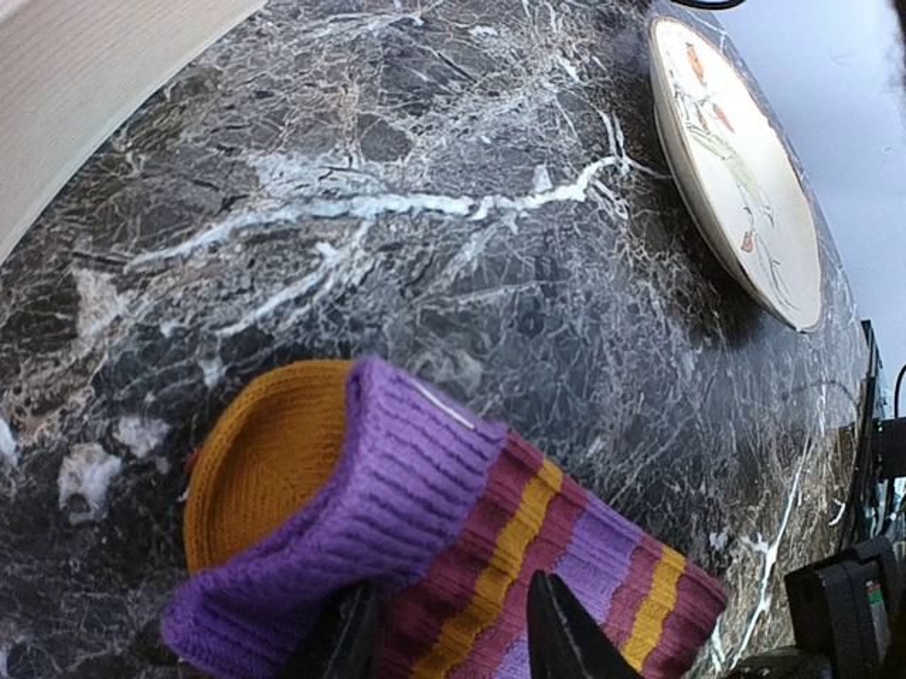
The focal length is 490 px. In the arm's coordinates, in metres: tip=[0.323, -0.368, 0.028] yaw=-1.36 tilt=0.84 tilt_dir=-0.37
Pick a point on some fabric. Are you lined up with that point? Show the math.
Fabric: pixel (439, 508)
Spot straight below the gripper: (433, 587)
Offset right in the image ≈ -0.001 m
Offset up in the image ≈ 0.019 m
Image right, in the arm's axes = (cos(yaw), sin(yaw)) = (cos(-1.36), sin(-1.36)) = (0.209, -0.978)
Image up, in the arm's axes = (-sin(yaw), cos(yaw)) = (0.978, 0.209)
Move = offset right × image right + offset up × image up = -0.001 × (0.209, -0.978) + 0.019 × (0.978, 0.209) = (0.018, 0.005) m
Target = tip + move = (0.323, -0.368) + (0.018, 0.005) = (0.341, -0.363) m
Distance to move = √(0.018² + 0.005²) = 0.019 m
Lined up (within 0.02 m)? 0.019 < 0.02, so yes
